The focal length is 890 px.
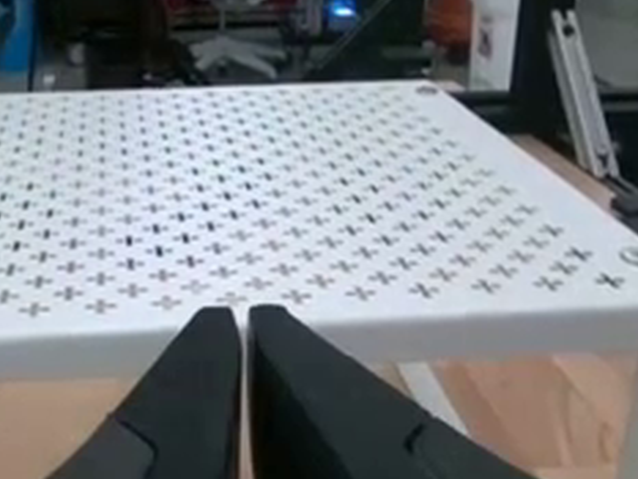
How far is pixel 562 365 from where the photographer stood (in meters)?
0.461

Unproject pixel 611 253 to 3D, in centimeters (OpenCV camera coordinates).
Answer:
(7.6, 0.3, 25.3)

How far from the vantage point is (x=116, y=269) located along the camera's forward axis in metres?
0.229

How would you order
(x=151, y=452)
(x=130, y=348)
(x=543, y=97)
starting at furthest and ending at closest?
1. (x=543, y=97)
2. (x=130, y=348)
3. (x=151, y=452)

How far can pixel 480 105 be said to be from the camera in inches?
32.89

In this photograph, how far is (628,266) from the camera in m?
0.246

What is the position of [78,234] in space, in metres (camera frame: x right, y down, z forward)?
(-0.069, -0.002, 0.248)

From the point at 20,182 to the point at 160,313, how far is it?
103mm

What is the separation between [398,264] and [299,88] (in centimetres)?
17.1

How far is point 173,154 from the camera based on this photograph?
31.3cm

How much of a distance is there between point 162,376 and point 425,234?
18.1 cm

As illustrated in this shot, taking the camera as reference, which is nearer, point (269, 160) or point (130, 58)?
point (269, 160)

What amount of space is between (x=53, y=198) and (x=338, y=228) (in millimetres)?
90

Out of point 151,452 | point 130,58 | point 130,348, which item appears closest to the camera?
point 151,452

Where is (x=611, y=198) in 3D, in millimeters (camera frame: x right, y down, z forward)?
(201, -30, 666)

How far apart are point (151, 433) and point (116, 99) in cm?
32.2

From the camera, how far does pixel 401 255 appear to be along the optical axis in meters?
0.245

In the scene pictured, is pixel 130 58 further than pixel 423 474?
Yes

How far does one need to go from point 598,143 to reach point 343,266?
54.0cm

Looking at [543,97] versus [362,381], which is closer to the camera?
[362,381]

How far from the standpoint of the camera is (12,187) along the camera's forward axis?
11.00 inches

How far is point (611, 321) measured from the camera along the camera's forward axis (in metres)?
0.228

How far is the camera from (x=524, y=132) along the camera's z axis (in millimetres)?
817
